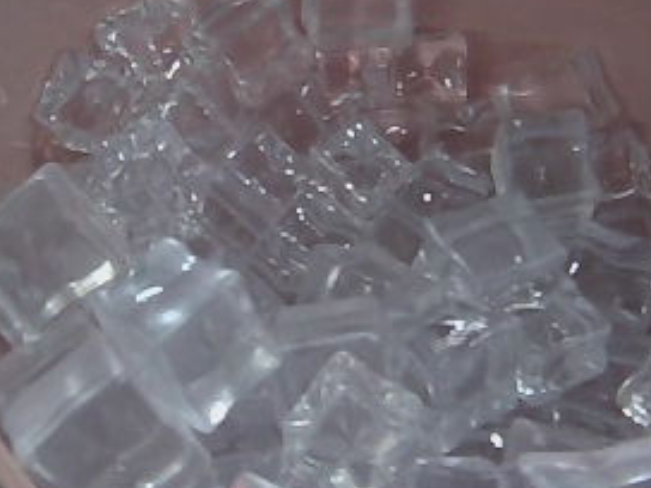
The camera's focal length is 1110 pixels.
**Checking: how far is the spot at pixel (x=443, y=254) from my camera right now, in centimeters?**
It's 23.8 cm away.

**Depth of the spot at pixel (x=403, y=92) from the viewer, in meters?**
0.267 m from the camera.

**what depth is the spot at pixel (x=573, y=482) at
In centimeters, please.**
That's 20.4 cm.

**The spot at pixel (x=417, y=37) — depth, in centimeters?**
I'd estimate 27.2 cm.

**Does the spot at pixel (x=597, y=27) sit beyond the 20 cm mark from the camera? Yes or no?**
Yes

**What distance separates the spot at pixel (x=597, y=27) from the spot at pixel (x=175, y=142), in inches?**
I get 4.3 in.

